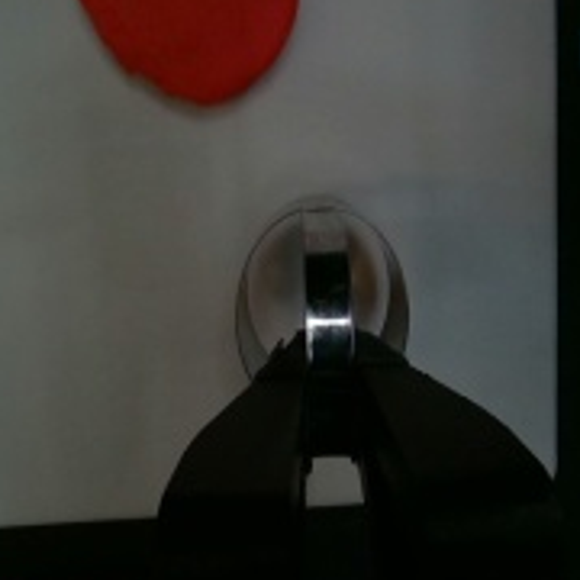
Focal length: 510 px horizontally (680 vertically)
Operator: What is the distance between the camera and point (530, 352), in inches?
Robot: 8.6 in
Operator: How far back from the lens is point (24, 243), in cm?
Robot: 22.5 cm
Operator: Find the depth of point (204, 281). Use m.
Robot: 0.222 m
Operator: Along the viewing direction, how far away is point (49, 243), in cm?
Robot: 22.4 cm
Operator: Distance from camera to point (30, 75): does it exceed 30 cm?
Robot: no
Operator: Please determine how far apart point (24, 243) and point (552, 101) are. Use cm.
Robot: 23.2 cm
